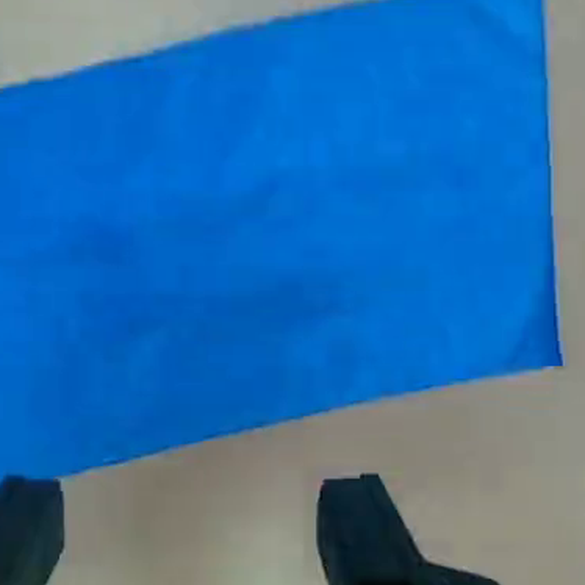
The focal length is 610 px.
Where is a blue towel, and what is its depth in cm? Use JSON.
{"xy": [230, 232], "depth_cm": 52.1}
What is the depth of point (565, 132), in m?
0.518
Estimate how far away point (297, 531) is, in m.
0.618
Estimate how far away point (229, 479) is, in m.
0.595
